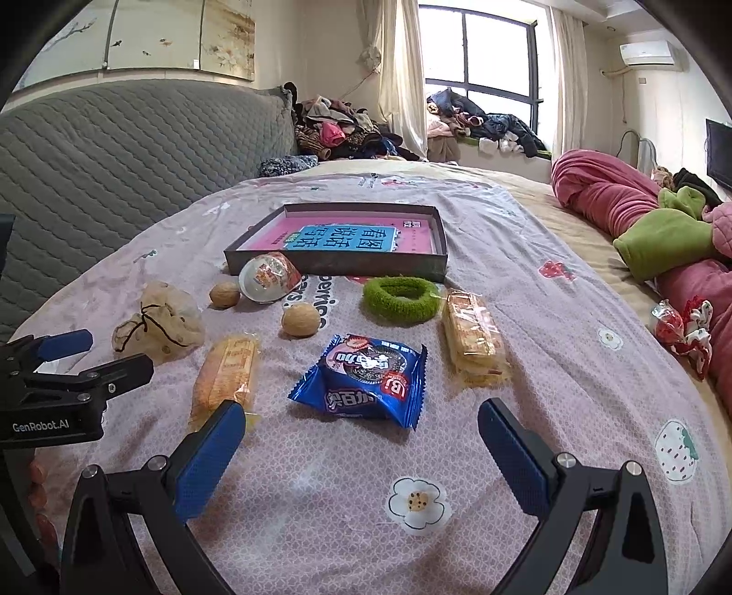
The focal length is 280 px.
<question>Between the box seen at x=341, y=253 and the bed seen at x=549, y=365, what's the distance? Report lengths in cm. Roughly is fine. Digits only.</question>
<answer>26</answer>
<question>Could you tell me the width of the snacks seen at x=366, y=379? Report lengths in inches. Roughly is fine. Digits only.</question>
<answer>3</answer>
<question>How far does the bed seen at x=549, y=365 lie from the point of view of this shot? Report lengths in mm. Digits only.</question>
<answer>196</answer>
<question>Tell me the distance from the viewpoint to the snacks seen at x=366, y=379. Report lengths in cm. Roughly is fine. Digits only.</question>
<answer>17</answer>
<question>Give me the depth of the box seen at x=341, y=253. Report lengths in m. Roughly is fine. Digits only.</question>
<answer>0.33</answer>
